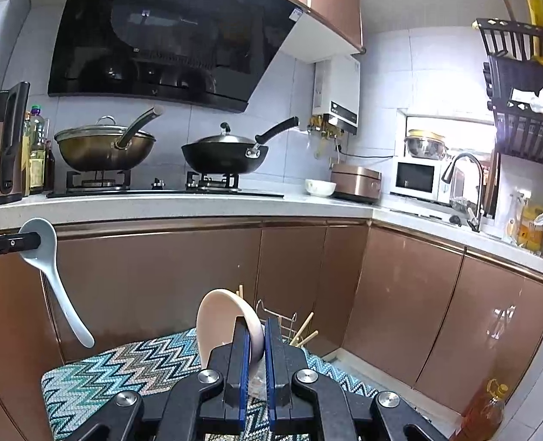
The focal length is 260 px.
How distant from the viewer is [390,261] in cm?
105.5

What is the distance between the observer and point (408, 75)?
144.8cm

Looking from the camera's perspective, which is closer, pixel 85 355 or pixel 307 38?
pixel 85 355

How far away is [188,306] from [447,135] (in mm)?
1658

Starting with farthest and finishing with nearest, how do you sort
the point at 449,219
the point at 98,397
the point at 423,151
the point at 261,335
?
1. the point at 423,151
2. the point at 449,219
3. the point at 98,397
4. the point at 261,335

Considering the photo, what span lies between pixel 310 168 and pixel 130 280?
1.358 metres

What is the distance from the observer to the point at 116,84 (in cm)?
81.1

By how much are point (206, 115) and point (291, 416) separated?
1278 mm

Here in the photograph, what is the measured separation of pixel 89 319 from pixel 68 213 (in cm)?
24.6

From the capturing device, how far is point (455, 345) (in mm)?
783

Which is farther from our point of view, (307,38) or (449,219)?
(449,219)

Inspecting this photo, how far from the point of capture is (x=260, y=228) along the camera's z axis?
29.19 inches

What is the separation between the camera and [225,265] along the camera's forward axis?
688 mm

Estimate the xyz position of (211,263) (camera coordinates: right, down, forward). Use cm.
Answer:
(-15.2, 10.7, 65.7)

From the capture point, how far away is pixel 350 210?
3.308 feet

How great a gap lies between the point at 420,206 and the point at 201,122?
4.302 feet

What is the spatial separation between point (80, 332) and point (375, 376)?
1.275 meters

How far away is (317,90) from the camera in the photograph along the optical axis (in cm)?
151.2

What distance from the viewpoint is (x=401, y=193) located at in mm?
1535

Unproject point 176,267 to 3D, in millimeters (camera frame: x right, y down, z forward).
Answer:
(-227, 110, 594)

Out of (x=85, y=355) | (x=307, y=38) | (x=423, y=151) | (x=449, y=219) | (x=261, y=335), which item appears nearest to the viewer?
(x=261, y=335)

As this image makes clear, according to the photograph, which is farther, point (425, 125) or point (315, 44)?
point (425, 125)

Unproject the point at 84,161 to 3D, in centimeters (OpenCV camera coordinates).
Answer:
(-52.1, -18.8, 60.2)
